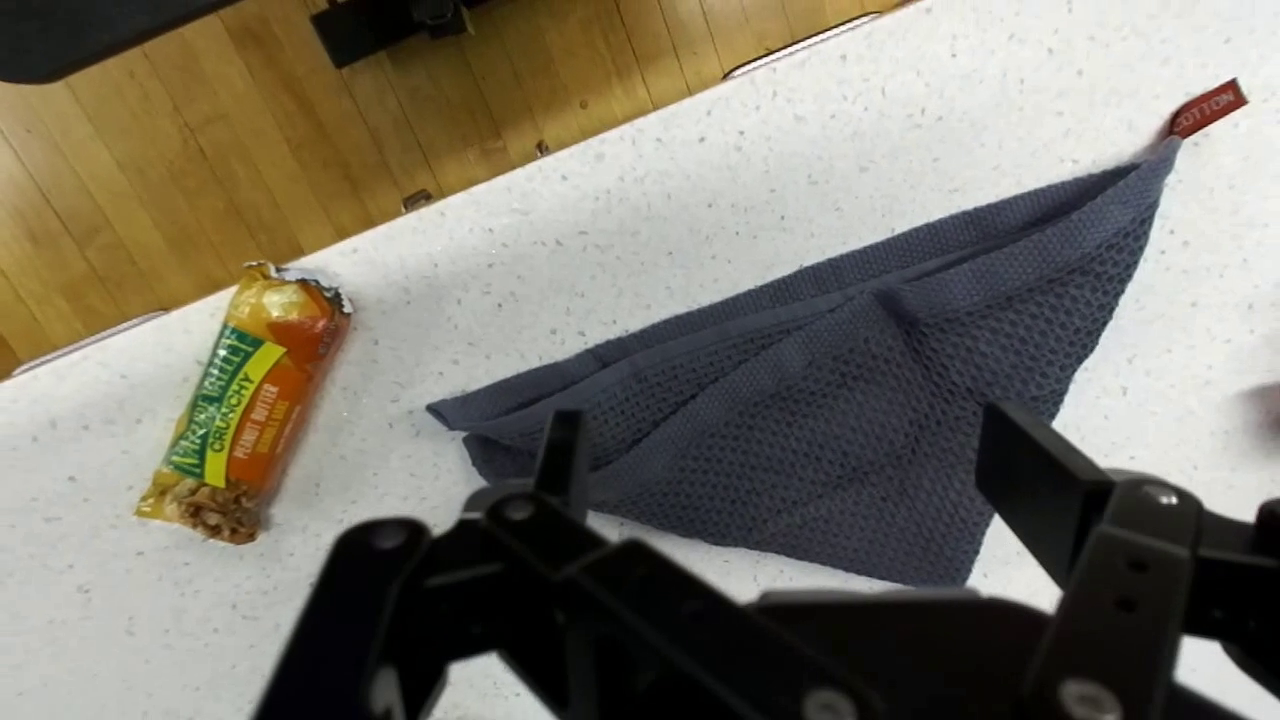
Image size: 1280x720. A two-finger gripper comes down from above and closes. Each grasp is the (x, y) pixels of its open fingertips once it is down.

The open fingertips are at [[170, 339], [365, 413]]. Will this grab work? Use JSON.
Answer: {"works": true}

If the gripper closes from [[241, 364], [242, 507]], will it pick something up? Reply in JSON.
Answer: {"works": false, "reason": "too_narrow"}

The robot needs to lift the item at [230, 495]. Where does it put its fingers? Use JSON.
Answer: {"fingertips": [[175, 369], [333, 430]]}

